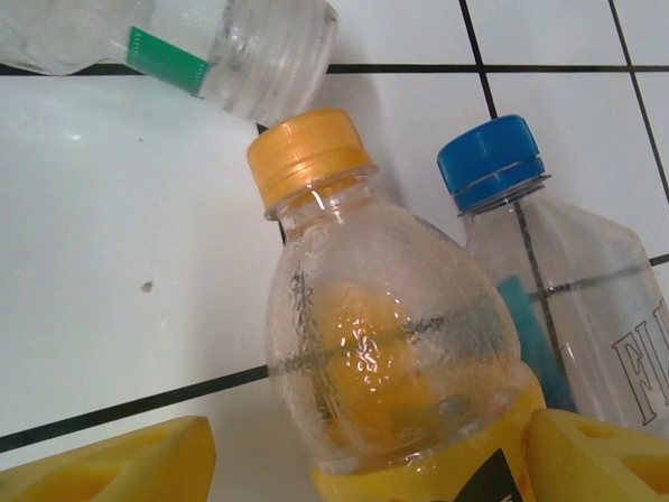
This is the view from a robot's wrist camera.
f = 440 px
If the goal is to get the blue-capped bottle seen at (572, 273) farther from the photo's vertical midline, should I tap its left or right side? left
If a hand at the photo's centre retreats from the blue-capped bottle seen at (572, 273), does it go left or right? left
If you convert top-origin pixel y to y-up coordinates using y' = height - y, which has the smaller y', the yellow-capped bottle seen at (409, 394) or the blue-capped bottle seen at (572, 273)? the yellow-capped bottle
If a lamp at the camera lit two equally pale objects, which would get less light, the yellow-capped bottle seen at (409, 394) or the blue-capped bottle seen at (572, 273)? the blue-capped bottle
